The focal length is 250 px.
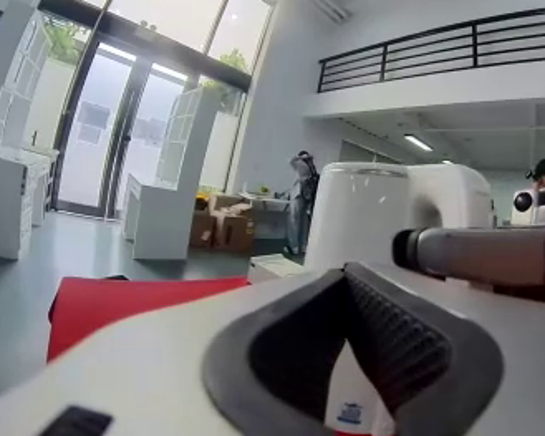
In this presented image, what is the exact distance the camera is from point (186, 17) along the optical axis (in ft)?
9.22

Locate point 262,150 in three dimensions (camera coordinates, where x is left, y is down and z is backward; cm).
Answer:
(17.1, -101.3, -372.5)

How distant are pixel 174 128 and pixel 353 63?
9.625 ft

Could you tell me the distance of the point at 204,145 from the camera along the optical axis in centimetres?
250.5

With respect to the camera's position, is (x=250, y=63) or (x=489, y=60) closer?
(x=489, y=60)

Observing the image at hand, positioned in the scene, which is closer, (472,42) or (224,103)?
(472,42)

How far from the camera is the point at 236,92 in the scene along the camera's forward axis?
3.51m

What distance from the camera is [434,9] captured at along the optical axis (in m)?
2.18

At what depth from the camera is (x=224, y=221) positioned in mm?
2966

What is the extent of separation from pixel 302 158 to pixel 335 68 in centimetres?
193.1

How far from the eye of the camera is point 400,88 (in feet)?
8.57

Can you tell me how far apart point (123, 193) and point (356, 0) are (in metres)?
5.02

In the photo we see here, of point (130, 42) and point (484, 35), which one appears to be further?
point (130, 42)

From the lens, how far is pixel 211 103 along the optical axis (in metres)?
2.43

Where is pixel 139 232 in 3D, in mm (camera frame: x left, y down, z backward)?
(1216, 176, -2326)

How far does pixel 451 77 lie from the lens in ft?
6.75

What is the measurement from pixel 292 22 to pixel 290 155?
232.4 cm

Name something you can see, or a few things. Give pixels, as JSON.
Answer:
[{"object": "kettle", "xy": [363, 211]}]
